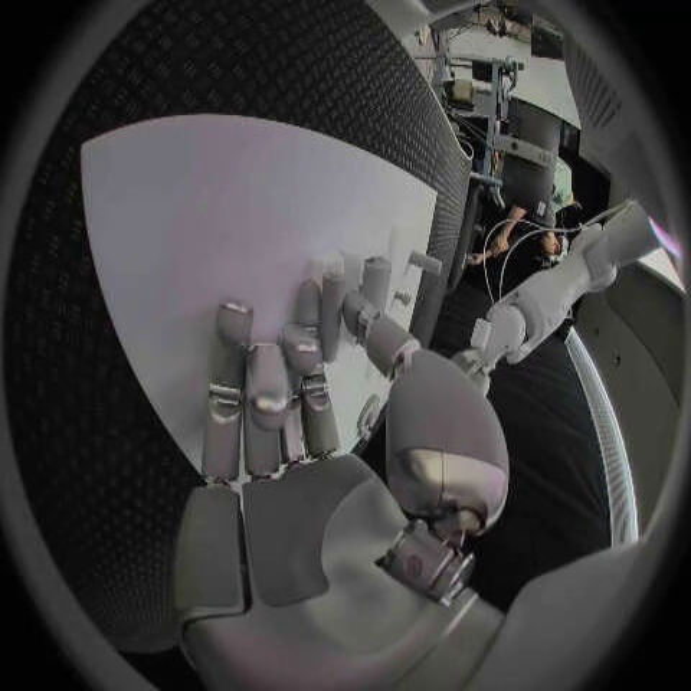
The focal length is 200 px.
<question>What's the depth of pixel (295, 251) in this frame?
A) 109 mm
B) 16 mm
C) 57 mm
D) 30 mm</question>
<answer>A) 109 mm</answer>
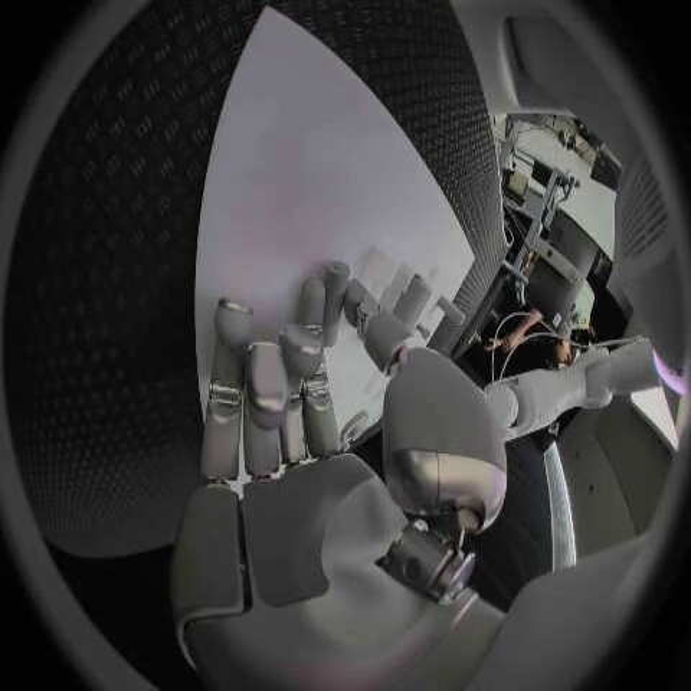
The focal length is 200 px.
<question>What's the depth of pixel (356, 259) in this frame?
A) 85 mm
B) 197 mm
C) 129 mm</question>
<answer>C) 129 mm</answer>
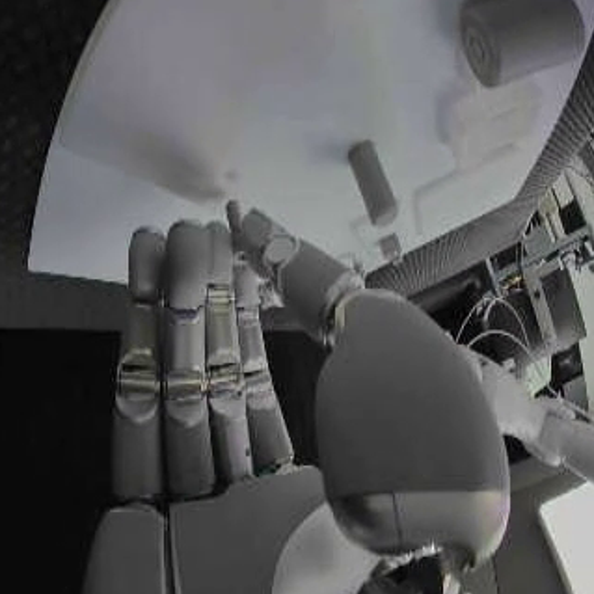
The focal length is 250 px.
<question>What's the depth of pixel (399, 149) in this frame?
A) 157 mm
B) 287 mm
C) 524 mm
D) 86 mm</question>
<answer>A) 157 mm</answer>
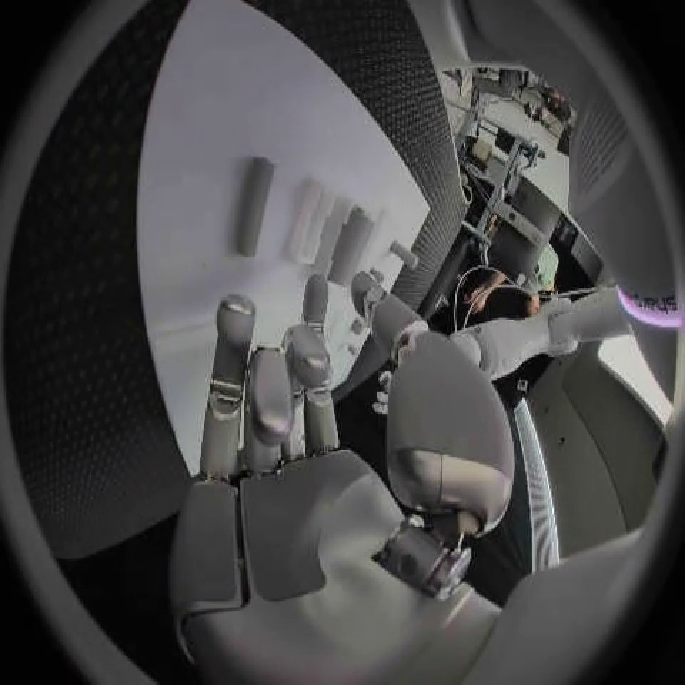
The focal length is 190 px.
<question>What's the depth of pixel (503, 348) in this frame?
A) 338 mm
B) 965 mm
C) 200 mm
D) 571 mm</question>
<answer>A) 338 mm</answer>
